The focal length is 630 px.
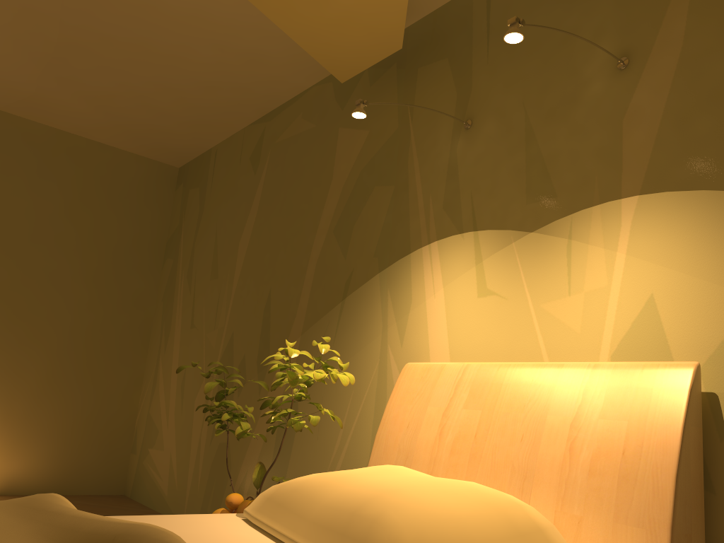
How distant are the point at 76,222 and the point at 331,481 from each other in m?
3.46

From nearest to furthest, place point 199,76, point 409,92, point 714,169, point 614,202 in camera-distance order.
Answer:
point 714,169 → point 614,202 → point 409,92 → point 199,76

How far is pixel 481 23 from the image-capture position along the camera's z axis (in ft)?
7.95

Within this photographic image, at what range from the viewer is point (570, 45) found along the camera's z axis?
6.74 feet

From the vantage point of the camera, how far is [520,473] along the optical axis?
1652 mm

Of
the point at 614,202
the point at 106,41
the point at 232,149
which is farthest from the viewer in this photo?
the point at 232,149

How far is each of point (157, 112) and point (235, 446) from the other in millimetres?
2105

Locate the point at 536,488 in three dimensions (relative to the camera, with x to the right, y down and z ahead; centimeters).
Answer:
(44, 55, 160)

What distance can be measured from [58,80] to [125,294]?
152 centimetres

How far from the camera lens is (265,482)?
2.94 metres

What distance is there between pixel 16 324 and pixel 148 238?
105cm

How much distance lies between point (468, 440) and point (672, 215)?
841 mm

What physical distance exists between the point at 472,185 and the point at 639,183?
25.3 inches

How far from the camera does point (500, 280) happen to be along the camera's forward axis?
6.81 feet

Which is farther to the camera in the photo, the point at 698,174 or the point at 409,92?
the point at 409,92

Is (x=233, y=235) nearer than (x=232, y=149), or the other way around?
(x=233, y=235)

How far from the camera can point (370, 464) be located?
6.90ft

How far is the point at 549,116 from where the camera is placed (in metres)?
2.06

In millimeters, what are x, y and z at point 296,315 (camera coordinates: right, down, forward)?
(-316, 214, 3033)

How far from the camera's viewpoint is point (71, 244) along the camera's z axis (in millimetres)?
4274

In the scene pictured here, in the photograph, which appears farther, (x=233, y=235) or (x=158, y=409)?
(x=158, y=409)

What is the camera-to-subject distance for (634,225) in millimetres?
1742

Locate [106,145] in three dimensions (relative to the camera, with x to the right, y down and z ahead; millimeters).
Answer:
(-1835, -906, 4502)
